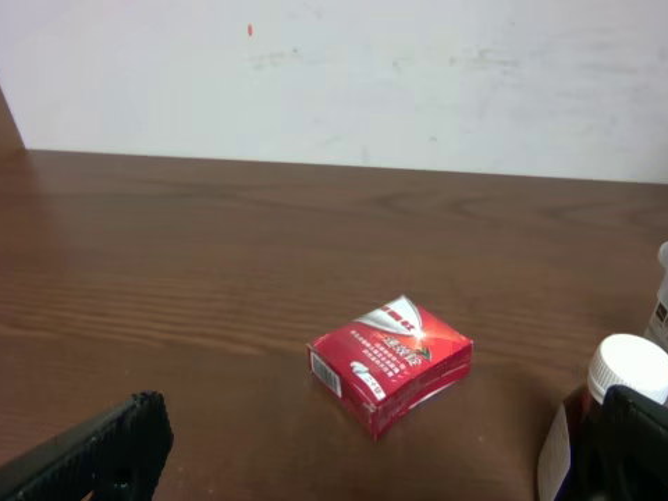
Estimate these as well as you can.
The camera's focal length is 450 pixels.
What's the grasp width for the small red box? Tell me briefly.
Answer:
0.084 m or so.
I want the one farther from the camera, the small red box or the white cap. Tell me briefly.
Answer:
The more distant is the small red box.
